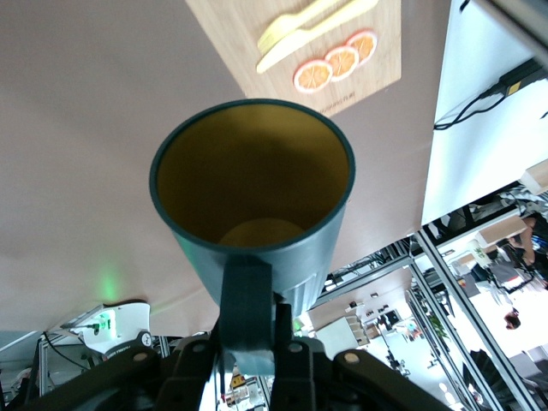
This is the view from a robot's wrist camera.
Input: Say which is more distant from the camera: point x=323, y=388 or point x=503, y=97.
Options: point x=323, y=388 | point x=503, y=97
Output: point x=503, y=97
Input: What distance separates point x=35, y=54 from the camera?
Options: 34.3 in | 13.6 in | 21.6 in | 54.5 in
Output: 13.6 in
Input: What is the true 3D distance from point x=81, y=168 to point x=503, y=97?
Options: 34.2 in | 67.2 in
Output: 34.2 in
